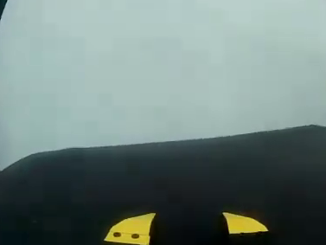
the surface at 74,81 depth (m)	0.485
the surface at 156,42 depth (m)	0.521
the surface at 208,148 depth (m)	0.412
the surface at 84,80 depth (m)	0.492
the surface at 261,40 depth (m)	0.578
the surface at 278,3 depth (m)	0.570
